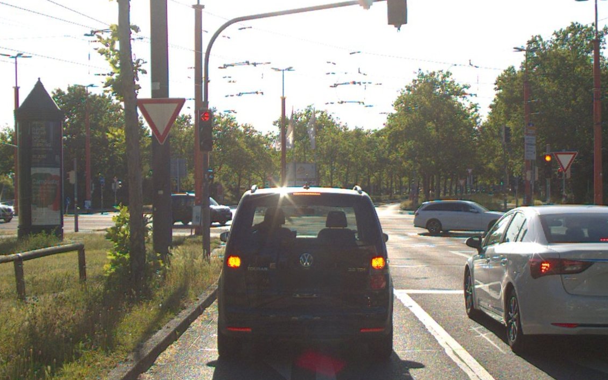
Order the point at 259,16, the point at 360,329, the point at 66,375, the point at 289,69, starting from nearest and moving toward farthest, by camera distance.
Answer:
1. the point at 66,375
2. the point at 360,329
3. the point at 259,16
4. the point at 289,69

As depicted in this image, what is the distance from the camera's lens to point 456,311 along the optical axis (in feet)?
39.6

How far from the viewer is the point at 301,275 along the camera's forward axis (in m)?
7.98

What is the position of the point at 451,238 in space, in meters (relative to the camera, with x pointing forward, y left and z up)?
(35.52, -6.06, -1.90)

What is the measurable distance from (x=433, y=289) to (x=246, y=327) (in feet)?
25.0

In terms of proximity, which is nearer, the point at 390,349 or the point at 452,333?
the point at 390,349

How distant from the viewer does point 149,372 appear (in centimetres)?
763

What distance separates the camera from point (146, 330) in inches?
360

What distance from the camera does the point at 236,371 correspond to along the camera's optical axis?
7.86 meters

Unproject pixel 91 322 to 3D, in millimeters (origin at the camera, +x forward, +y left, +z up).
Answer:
(8725, 2128, -1266)

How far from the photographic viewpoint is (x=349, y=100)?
36.7 m

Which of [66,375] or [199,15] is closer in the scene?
[66,375]

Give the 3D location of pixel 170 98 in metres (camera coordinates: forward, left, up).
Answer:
(14.52, 2.22, 1.44)

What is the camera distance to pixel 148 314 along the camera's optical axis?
33.6 feet

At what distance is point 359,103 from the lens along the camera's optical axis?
36.4m

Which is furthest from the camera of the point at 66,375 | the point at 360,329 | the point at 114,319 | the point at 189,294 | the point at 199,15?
the point at 199,15

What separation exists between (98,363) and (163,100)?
766cm

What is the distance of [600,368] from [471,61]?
90.7 feet

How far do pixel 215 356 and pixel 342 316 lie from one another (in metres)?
1.50

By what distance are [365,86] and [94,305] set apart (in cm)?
2708

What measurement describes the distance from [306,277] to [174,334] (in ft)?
6.44

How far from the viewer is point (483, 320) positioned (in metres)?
11.2

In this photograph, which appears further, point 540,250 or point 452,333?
point 452,333
